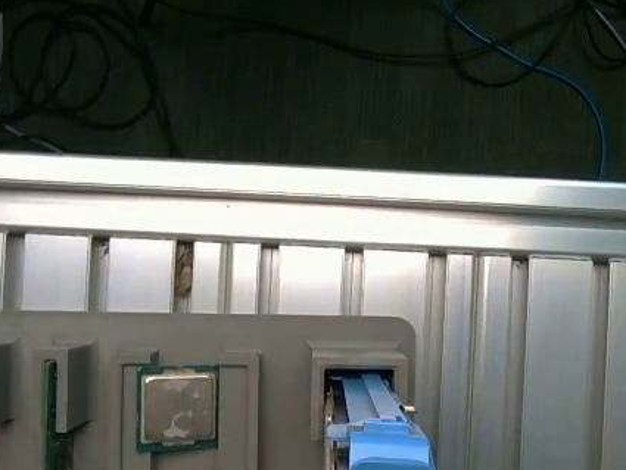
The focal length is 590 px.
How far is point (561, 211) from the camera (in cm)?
27.9
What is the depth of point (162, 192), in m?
0.273
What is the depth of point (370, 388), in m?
0.200
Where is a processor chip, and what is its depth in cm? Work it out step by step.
Location: (176, 395)
Edges: (177, 367), (177, 448)
Span in the image = 448 − 367 = 81 px
Actual span ≈ 3.6 cm
Distance = focal length × actual span / span in the image = 590 × 3.6 / 81 = 26.2 cm
